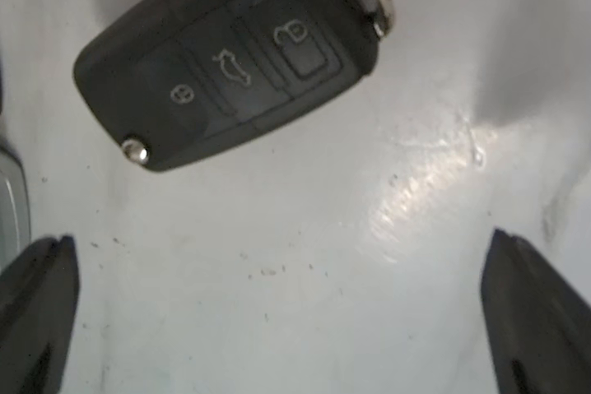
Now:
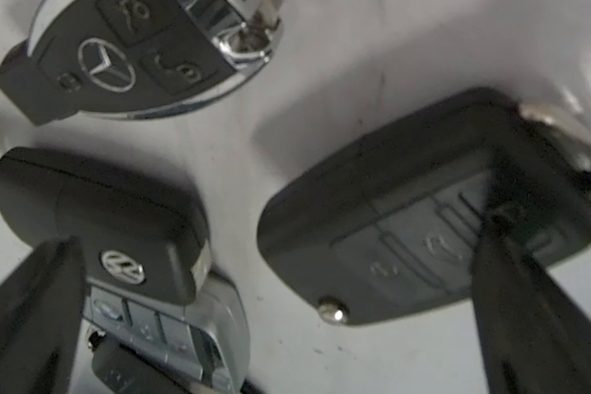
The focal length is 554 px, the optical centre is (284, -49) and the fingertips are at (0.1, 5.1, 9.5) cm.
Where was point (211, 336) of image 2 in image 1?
out of view
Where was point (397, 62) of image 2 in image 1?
out of view
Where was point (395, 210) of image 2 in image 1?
[194, 20]
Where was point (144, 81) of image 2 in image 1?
out of view
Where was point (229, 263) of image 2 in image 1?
[17, 134]
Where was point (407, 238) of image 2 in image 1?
[204, 56]
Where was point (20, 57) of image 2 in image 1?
out of view
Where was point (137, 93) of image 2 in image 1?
out of view
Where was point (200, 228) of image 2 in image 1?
out of view
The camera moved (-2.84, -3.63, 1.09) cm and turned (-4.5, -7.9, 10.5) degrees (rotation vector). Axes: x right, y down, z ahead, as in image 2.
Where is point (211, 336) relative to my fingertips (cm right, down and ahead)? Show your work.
Match in image 1: out of view, so can't triangulate
Depth by eye ≈ 15.3 cm
Right of the camera ≈ -2.0 cm
Down from the camera ≈ 9.9 cm
Offset = (right, down, depth) - fingertips = (-2.0, 9.9, 15.3) - (0.1, 5.1, 9.5) = (-2.1, 4.8, 5.8) cm
Between the fingers? no
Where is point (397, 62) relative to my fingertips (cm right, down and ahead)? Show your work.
Match in image 1: out of view, so can't triangulate
Depth by eye ≈ 10.4 cm
Right of the camera = (x - centre x) · depth / focal length = (397 - 284) · 10.4 / 554 = 2.1 cm
Down from the camera = (y - centre y) · depth / focal length = (62 - (-49)) · 10.4 / 554 = 2.1 cm
Offset = (right, down, depth) - fingertips = (2.1, 2.1, 10.4) - (0.1, 5.1, 9.5) = (2.0, -3.0, 0.9) cm
Between the fingers? no
